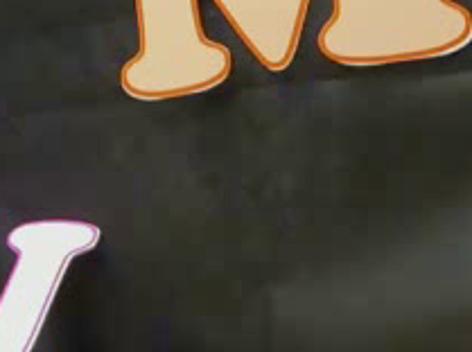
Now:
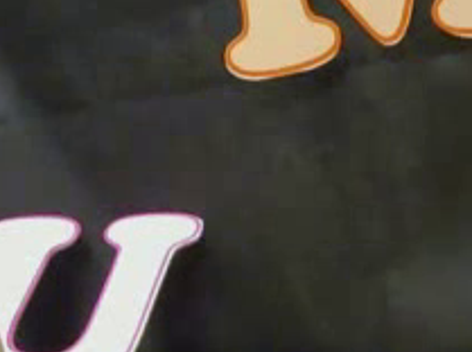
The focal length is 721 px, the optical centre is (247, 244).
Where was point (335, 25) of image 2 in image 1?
[226, 50]
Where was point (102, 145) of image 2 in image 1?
[8, 154]
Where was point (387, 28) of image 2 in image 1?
[275, 54]
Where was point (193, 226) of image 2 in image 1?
[90, 235]
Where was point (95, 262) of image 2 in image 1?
out of view
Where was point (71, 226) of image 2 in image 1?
out of view
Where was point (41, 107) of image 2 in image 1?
out of view
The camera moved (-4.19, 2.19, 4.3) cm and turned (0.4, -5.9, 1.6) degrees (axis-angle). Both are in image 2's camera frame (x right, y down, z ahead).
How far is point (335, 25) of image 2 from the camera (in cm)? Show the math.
Match in image 1: (226, 50)
Lens distortion: too large to triangulate
Estimated depth: about 72.4 cm
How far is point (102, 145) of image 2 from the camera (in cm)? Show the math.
Match in image 1: (8, 154)
Lens distortion: too large to triangulate
Estimated depth: about 86.2 cm
